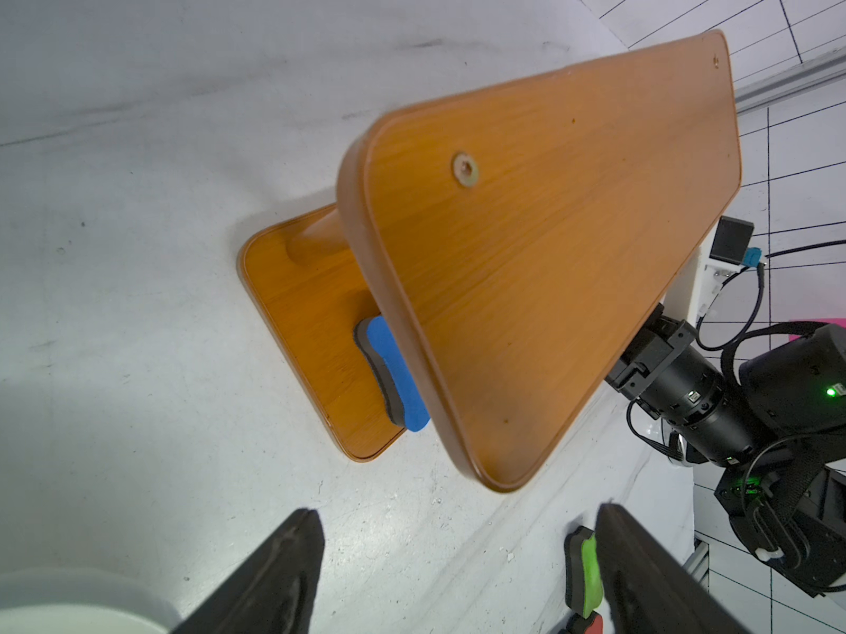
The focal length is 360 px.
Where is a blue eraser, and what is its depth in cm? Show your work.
Location: (376, 342)
Edges: (366, 319), (415, 430)
Size in the image = √((415 - 366)² + (430 - 319)²) = 121 px
Actual size ≈ 7.0 cm
Depth = focal length · actual size / size in the image = 360 · 7.0 / 121 = 20.8 cm
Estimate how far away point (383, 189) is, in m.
0.073
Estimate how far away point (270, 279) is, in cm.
18.5
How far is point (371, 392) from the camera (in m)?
0.220
